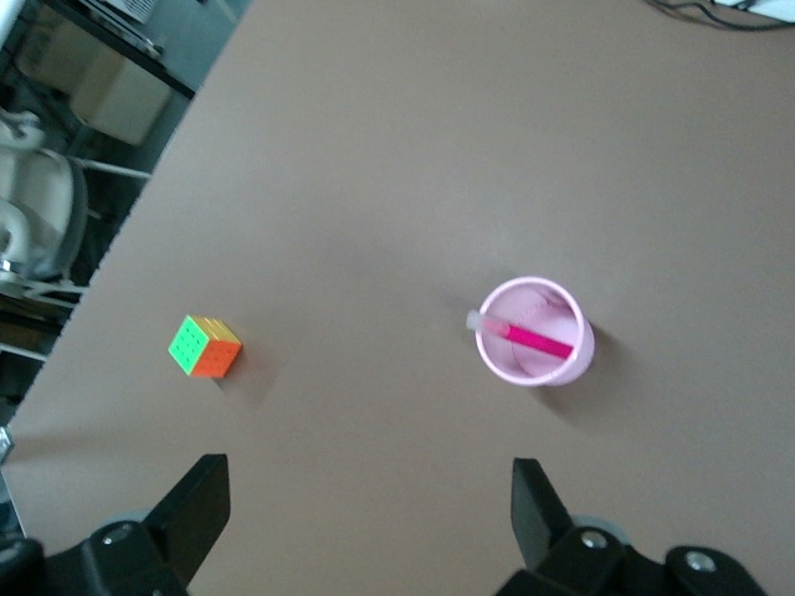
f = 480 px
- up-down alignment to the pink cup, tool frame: up: 3.4 cm
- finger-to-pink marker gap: 26.7 cm
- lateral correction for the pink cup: right: 13.8 cm
